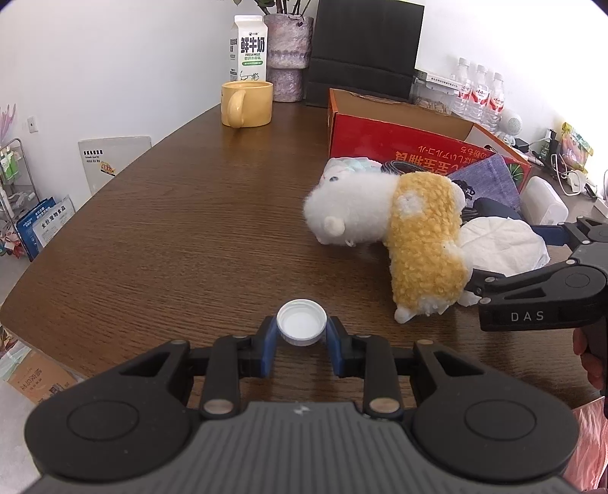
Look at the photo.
Comparing how far the surface at (86, 145) and the surface at (167, 156) are from the camera, the nearer is the surface at (167, 156).
The surface at (492, 273) and the surface at (167, 100) sit about nine hundred eighty-six millimetres from each other.
Out of the surface at (167, 100) and the surface at (440, 42), closest to the camera is the surface at (440, 42).
